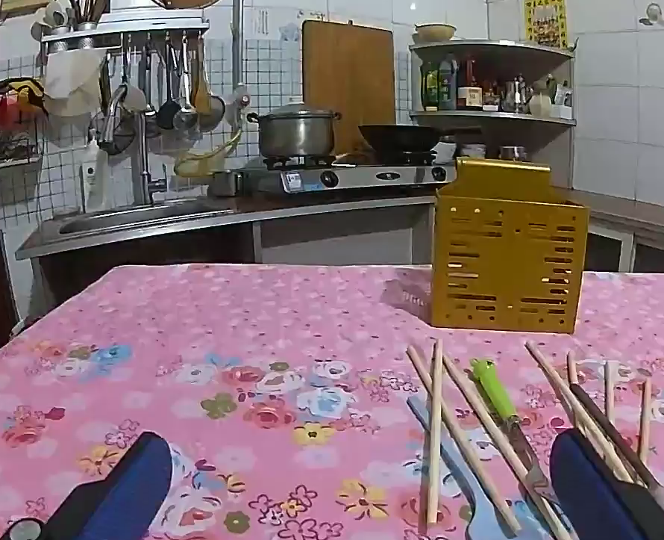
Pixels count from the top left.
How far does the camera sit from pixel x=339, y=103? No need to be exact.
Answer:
181 centimeters
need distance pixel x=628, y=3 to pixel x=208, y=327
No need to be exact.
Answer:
204 centimeters
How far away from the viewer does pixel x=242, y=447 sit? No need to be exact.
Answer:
27 centimeters
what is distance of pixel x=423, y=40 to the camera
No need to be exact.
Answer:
188 centimeters
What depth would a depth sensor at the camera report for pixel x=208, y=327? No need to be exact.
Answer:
44 centimeters
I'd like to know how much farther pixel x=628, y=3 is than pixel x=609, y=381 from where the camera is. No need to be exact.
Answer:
108 centimeters
